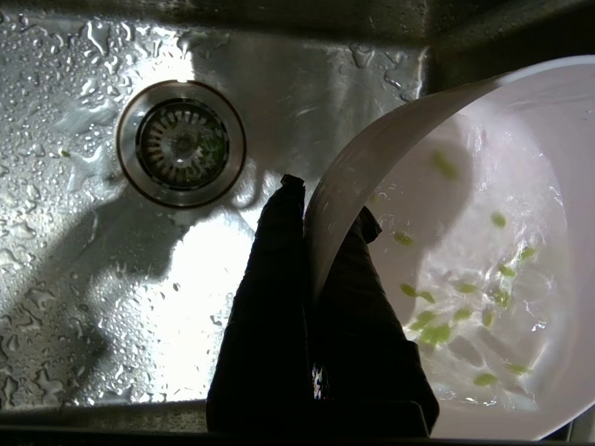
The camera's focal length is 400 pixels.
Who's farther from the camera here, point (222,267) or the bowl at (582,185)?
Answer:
I think point (222,267).
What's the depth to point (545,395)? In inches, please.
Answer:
Somewhere near 6.8 inches.
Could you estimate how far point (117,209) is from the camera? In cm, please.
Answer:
Point (117,209) sits about 38.5 centimeters away.
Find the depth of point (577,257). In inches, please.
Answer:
That's 7.1 inches.
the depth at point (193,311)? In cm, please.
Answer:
41.9 centimeters, roughly.
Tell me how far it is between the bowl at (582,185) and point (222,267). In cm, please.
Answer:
About 32.1 centimeters.
